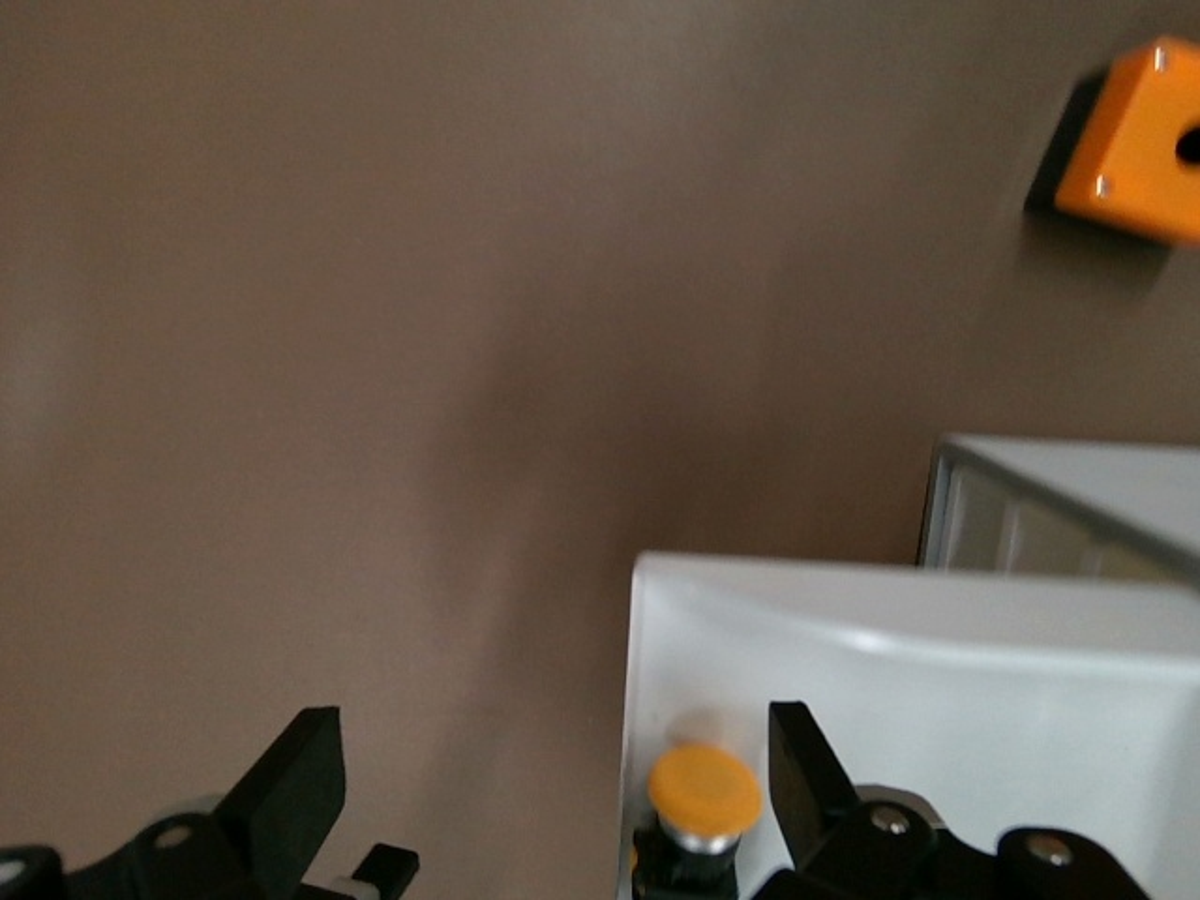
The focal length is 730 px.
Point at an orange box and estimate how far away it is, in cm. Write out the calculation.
Pixel: (1131, 179)
Edge pixels: (1126, 55), (1126, 229)
Apparent size = 229 − 55 = 174 px
Real size ≈ 8.3 cm
Depth = focal length × real size / apparent size = 730 × 8.3 / 174 = 34.8 cm
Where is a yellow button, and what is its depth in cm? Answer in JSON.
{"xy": [705, 795], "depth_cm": 25.2}
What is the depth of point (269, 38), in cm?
41.0
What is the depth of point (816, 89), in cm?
40.3
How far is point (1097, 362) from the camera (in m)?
0.43
